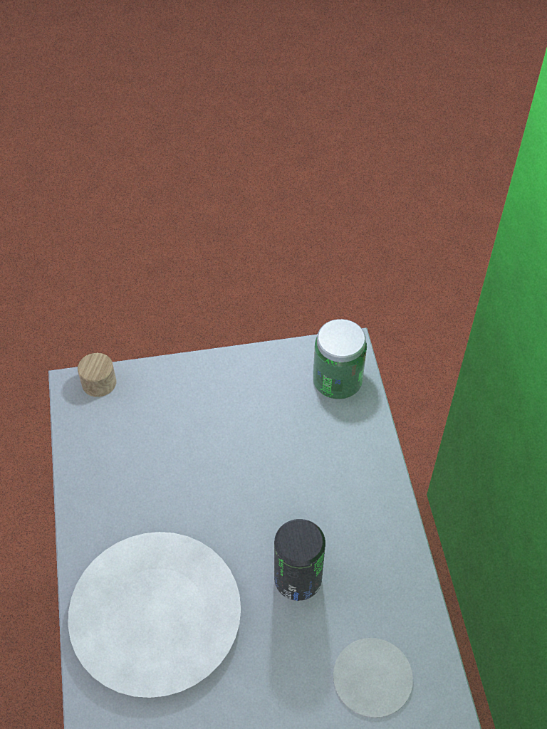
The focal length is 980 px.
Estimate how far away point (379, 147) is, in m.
2.834
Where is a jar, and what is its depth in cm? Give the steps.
Location: (339, 359)
Edge pixels: (335, 398), (343, 320)
Size in pixels = √((343 - 335)² + (398 - 320)²) = 78 px
True size ≈ 12.6 cm
Depth = focal length · true size / size in pixels = 980 · 12.6 / 78 = 158.3 cm
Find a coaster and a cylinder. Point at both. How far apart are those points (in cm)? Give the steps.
Coaster: at (372, 678), depth ≈ 126.9 cm
Cylinder: at (97, 374), depth ≈ 150.0 cm
Offset in the image plane ≈ 56.0 cm
Depth offset = 150.0 - 126.9 = 23.1 cm
Distance = √(offset in the image plane² + depth offset²) = √(56.0² + 23.1²) = 60.6 cm
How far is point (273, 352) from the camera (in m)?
1.581
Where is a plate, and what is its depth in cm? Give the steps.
Location: (154, 614)
Edge pixels: (92, 676), (215, 553)
Size in pixels = √((215 - 92)² + (676 - 553)²) = 174 px
True size ≈ 22.8 cm
Depth = focal length · true size / size in pixels = 980 · 22.8 / 174 = 128.4 cm
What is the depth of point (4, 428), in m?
2.273
